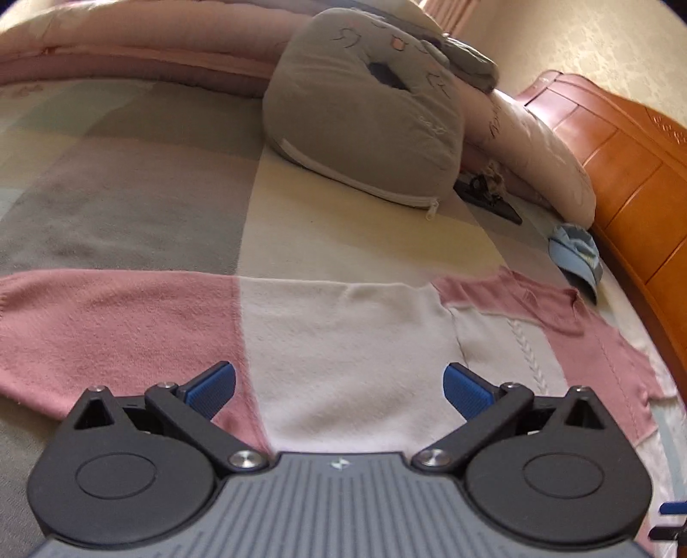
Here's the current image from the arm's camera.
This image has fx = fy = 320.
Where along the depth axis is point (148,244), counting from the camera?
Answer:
About 207 millimetres
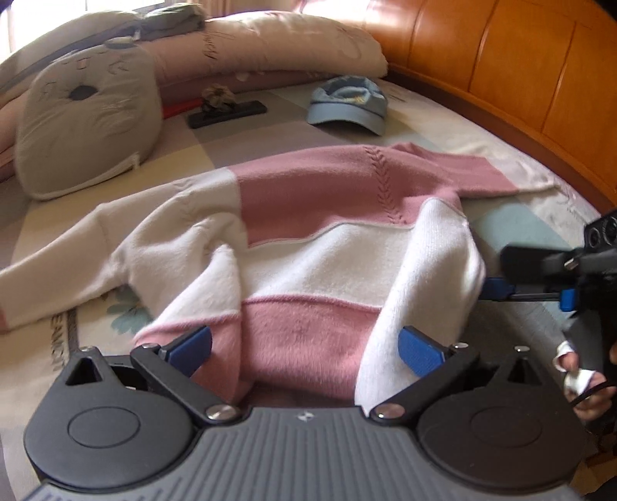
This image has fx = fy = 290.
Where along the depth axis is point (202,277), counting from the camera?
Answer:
About 200 millimetres
